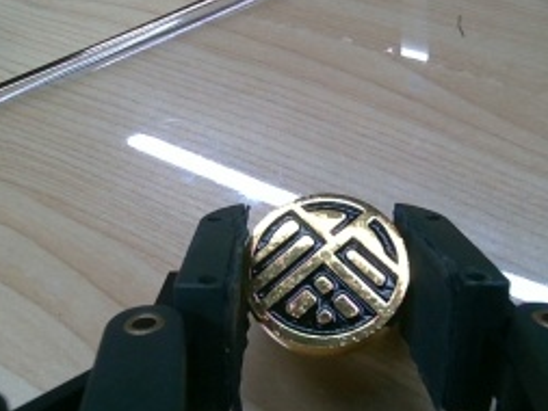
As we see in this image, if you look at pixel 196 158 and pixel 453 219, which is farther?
pixel 196 158

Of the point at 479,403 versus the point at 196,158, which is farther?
the point at 196,158

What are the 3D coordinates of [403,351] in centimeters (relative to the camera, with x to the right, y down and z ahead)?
(2.9, 3.3, 10.4)

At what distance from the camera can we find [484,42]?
0.506 ft

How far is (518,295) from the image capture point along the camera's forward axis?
11.3 centimetres

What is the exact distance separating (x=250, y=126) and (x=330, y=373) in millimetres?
79

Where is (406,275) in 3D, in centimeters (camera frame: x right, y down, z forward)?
(2.4, 1.3, 8.4)

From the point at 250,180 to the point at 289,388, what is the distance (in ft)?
0.195

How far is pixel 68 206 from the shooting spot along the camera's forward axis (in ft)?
0.470

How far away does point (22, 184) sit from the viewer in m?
0.150

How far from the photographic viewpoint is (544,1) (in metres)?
0.160

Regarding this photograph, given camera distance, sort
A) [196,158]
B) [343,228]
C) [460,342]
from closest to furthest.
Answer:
[460,342] → [343,228] → [196,158]

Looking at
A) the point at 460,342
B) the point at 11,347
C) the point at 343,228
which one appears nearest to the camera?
the point at 460,342

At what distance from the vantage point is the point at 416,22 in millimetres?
163

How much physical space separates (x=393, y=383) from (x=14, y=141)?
0.465 feet

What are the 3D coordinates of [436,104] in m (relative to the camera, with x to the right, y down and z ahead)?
(0.050, -0.031, 0.144)

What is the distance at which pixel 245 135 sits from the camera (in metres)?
0.148

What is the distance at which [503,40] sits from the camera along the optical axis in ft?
0.505

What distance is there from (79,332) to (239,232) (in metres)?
0.062

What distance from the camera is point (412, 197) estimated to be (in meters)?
0.130

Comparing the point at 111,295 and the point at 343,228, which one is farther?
the point at 111,295
